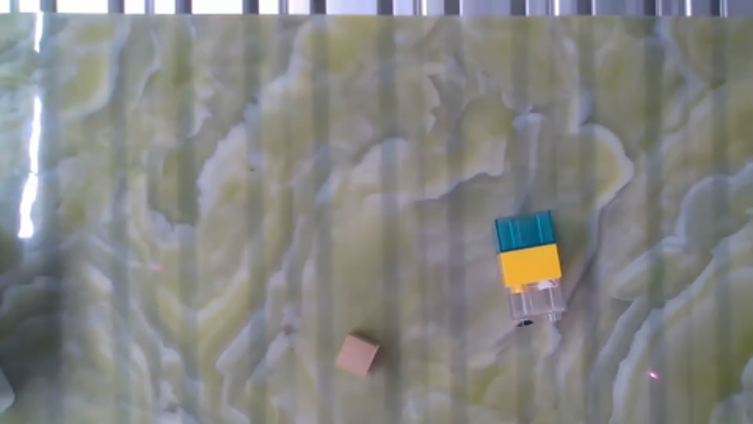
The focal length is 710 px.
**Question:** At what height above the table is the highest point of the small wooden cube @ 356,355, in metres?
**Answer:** 0.019 metres

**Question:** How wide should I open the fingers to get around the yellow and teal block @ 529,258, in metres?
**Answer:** 0.034 metres

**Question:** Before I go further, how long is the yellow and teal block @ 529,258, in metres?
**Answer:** 0.059 metres

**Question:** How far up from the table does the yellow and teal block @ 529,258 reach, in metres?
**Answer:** 0.032 metres

